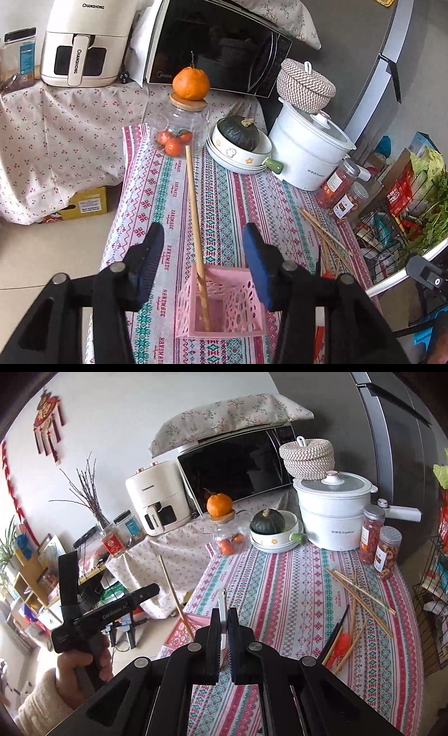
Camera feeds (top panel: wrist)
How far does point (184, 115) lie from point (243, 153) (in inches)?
5.91

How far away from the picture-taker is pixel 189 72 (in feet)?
1.187

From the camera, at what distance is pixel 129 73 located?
459mm

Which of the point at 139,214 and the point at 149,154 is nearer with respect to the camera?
the point at 139,214

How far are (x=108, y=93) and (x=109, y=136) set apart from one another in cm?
12.8

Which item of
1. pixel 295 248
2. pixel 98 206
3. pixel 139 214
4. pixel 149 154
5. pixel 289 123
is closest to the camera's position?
pixel 139 214

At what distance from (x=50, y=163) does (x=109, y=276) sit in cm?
56.0

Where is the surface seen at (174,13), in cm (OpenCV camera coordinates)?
(-9.7, -37.1, 32.0)

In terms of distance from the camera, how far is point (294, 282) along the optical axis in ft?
0.224

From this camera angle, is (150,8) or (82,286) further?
(150,8)

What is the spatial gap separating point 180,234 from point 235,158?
0.704ft

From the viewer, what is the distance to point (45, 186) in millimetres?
379

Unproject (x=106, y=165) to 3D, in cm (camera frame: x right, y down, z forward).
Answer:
(-36.2, -4.9, 55.3)

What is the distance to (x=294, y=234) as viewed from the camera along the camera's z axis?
0.414 meters

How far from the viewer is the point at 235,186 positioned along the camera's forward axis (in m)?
0.454

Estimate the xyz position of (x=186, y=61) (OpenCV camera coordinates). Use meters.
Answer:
(-0.087, -0.302, 0.437)

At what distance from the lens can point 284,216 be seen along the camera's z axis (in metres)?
0.445

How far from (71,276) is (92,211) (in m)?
0.227

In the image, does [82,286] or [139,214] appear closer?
[82,286]

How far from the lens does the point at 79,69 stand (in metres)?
0.292

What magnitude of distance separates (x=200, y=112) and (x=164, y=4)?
26.9 cm

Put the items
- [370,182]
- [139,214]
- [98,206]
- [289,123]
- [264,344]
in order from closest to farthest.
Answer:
[264,344]
[139,214]
[289,123]
[98,206]
[370,182]

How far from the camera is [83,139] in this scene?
1.477 ft
